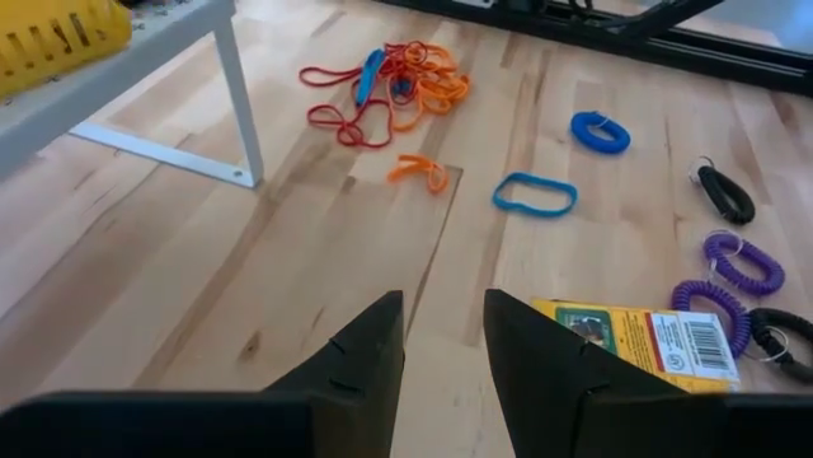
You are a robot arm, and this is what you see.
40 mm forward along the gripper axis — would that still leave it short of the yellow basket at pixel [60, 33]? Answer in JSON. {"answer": true}
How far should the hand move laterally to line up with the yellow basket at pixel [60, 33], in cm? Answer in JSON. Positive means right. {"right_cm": -13.9}
